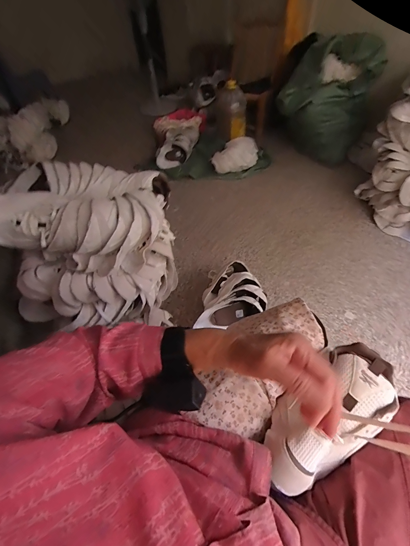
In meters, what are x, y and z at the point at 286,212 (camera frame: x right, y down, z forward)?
(0.406, -0.302, 1.301)

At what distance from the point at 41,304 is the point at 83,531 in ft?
2.551

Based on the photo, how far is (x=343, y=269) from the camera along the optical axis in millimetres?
1088

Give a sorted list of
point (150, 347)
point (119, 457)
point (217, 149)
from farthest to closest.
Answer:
point (217, 149)
point (150, 347)
point (119, 457)

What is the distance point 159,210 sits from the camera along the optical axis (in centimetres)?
71.9

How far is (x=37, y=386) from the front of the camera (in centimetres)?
23.6

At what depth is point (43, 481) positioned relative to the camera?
0.181 metres

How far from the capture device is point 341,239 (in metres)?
1.195

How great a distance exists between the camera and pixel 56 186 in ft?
2.232

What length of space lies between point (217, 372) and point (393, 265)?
1.027m

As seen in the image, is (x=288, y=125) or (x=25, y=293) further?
(x=288, y=125)

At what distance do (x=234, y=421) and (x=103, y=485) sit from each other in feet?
0.714

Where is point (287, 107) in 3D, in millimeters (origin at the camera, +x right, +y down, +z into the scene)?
(446, -891, 1407)

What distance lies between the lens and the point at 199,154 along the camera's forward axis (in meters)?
1.616

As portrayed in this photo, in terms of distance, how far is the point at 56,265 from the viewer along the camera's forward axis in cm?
72.5

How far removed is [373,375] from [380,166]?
1.167m

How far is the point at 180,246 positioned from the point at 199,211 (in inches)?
9.58

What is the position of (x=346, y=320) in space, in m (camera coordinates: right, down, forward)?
(0.507, 0.169, 0.933)

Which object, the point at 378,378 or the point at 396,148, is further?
the point at 396,148

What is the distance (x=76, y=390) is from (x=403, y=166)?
1.439 m

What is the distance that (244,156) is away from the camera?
154.1 centimetres

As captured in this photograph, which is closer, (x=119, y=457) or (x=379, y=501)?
(x=119, y=457)

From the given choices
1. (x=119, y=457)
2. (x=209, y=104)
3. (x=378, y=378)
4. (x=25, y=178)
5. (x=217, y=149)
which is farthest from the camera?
(x=209, y=104)
